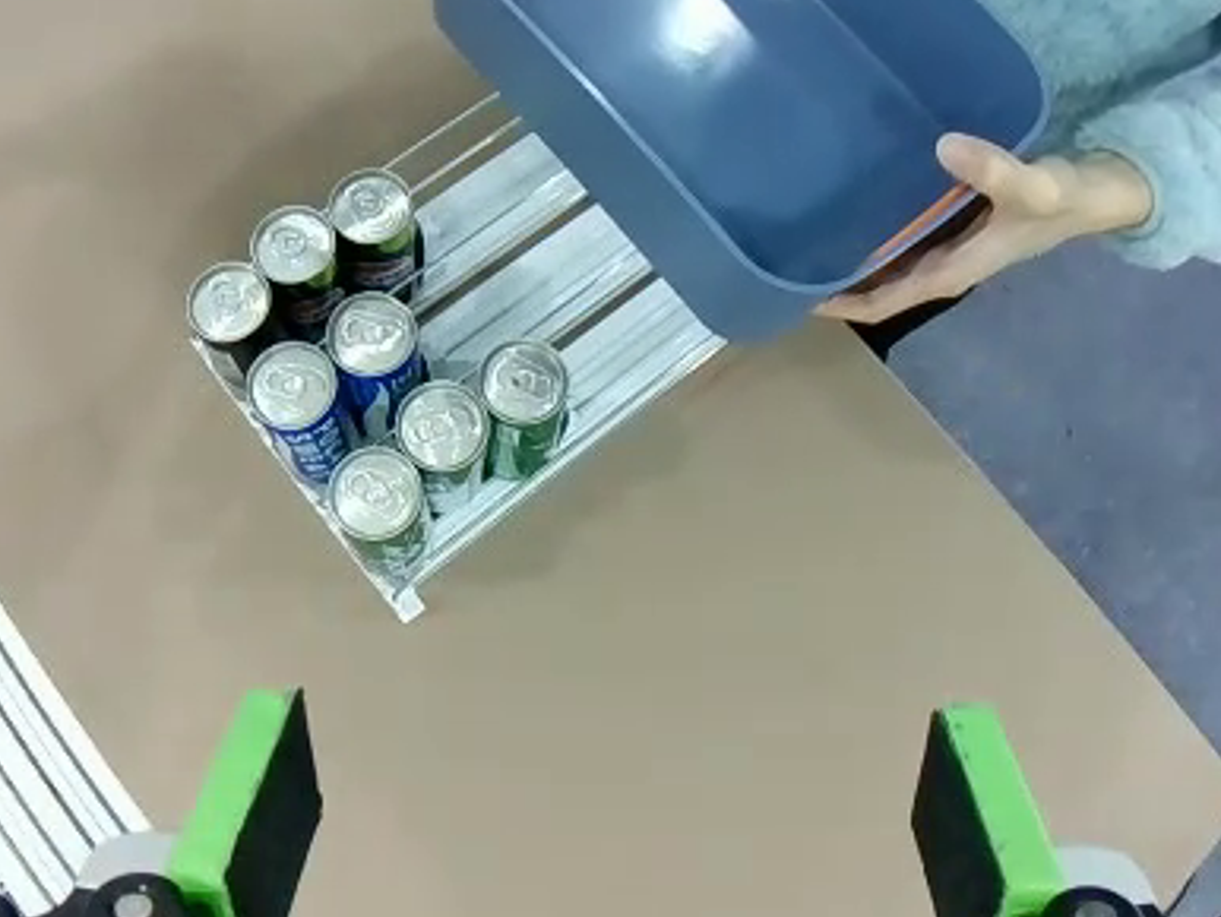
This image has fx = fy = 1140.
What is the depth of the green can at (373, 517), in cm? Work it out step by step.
True span: about 4.8 cm
Edge pixels: (346, 534), (422, 488)
Span in the image = sqrt((422 - 346)^2 + (534 - 488)^2) = 89 px
Depth = focal length * true span / span in the image = 1140 * 4.8 / 89 = 61.5 cm
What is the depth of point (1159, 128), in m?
0.566
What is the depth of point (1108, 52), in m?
0.615
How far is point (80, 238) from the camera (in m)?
0.788
